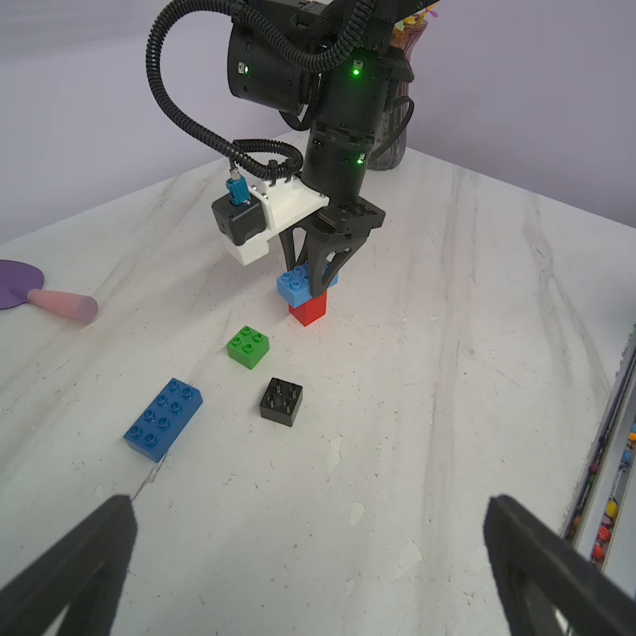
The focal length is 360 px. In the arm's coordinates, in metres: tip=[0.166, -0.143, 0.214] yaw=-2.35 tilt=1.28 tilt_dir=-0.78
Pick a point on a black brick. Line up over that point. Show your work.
Black brick: pixel (282, 400)
Going straight down, the gripper lands at: (315, 634)
Gap right in the picture ≈ -0.032 m
Gap up in the picture ≈ 0.156 m
Picture right, in the arm's axes = (cos(yaw), sin(yaw)) = (cos(-2.35), sin(-2.35)) = (-0.703, -0.711)
Picture up, in the arm's axes = (-sin(yaw), cos(yaw)) = (0.711, -0.703)
Move = gap right × picture right + gap up × picture up = -0.032 × (-0.703, -0.711) + 0.156 × (0.711, -0.703) = (0.133, -0.087) m
Goal = tip + move = (0.166, -0.143) + (0.133, -0.087) = (0.299, -0.230) m
Length of the move = √(0.133² + (-0.087)²) = 0.159 m
Already lined up (within 0.02 m)? 0.159 ≥ 0.02, so no
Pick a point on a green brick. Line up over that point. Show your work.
Green brick: pixel (248, 344)
Going straight down, the gripper lands at: (315, 634)
Gap right in the picture ≈ -0.071 m
Gap up in the picture ≈ 0.217 m
Picture right, in the arm's axes = (cos(yaw), sin(yaw)) = (cos(-2.35), sin(-2.35)) = (-0.703, -0.711)
Picture up, in the arm's axes = (-sin(yaw), cos(yaw)) = (0.711, -0.703)
Move = gap right × picture right + gap up × picture up = -0.071 × (-0.703, -0.711) + 0.217 × (0.711, -0.703) = (0.204, -0.102) m
Goal = tip + move = (0.166, -0.143) + (0.204, -0.102) = (0.370, -0.245) m
Length of the move = √(0.204² + (-0.102)²) = 0.228 m
Already lined up (within 0.02 m)? 0.228 ≥ 0.02, so no
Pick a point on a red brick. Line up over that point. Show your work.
Red brick: pixel (307, 310)
Going straight down, the gripper lands at: (315, 634)
Gap right in the picture ≈ -0.010 m
Gap up in the picture ≈ 0.265 m
Picture right, in the arm's axes = (cos(yaw), sin(yaw)) = (cos(-2.35), sin(-2.35)) = (-0.703, -0.711)
Picture up, in the arm's axes = (-sin(yaw), cos(yaw)) = (0.711, -0.703)
Move = gap right × picture right + gap up × picture up = -0.010 × (-0.703, -0.711) + 0.265 × (0.711, -0.703) = (0.195, -0.179) m
Goal = tip + move = (0.166, -0.143) + (0.195, -0.179) = (0.361, -0.322) m
Length of the move = √(0.195² + (-0.179)²) = 0.265 m
Already lined up (within 0.02 m)? 0.265 ≥ 0.02, so no
